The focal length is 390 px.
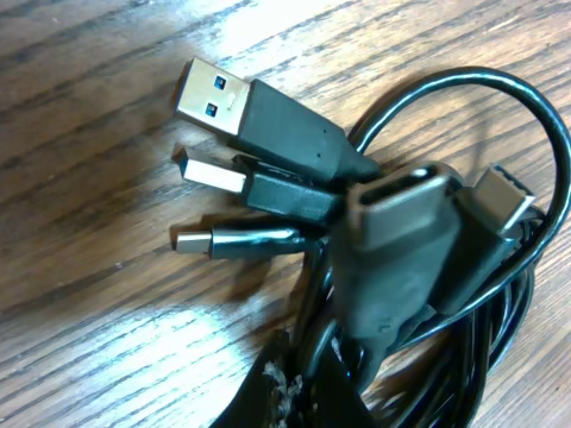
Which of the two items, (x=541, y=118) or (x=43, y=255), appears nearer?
(x=43, y=255)

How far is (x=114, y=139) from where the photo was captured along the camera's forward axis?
3.13 inches

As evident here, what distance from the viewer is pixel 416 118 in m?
0.11

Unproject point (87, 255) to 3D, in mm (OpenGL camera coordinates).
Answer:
(-42, -9, -85)

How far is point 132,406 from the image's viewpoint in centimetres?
10.3

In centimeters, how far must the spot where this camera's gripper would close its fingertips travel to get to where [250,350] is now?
2.4

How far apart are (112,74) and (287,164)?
0.04m

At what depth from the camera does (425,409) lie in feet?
0.49

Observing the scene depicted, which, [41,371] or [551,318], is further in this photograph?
[551,318]

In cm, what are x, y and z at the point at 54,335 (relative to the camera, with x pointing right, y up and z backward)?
(-5.1, -2.7, -8.8)

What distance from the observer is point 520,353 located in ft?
0.61

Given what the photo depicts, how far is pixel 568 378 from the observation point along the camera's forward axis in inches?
8.92

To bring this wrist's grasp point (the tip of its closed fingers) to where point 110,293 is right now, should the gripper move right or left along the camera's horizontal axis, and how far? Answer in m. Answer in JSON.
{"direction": "left", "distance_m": 0.044}

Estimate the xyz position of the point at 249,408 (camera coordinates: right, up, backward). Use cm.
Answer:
(-0.5, -3.0, -5.9)

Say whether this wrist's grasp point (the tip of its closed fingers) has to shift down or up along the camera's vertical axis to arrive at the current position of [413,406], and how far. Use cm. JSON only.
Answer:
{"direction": "down", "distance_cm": 4.2}

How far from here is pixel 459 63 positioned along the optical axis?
4.28 inches

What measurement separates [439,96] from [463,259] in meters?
0.05

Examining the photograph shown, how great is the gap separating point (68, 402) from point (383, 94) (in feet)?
0.36

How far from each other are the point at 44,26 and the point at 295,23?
48mm

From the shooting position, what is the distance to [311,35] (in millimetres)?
88

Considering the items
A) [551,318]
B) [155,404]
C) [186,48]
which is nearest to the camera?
[186,48]

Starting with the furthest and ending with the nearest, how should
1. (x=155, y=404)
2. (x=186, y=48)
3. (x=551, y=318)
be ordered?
1. (x=551, y=318)
2. (x=155, y=404)
3. (x=186, y=48)

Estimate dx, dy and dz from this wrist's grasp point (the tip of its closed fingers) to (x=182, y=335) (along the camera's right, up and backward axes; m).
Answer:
(-0.031, 0.002, -0.007)

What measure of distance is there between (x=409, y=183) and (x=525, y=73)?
0.237ft

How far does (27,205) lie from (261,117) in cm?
4.9

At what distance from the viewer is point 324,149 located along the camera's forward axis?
0.09 metres

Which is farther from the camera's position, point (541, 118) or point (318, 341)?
point (541, 118)
